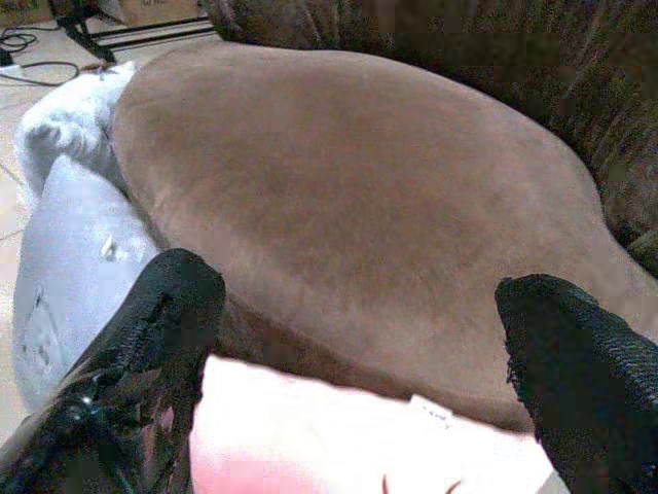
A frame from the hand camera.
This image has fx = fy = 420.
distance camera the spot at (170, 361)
It's roughly 69 mm from the lens.

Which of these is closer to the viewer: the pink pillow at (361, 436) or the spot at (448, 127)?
That would be the pink pillow at (361, 436).

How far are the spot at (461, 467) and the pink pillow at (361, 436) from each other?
About 71 mm, straight-line.

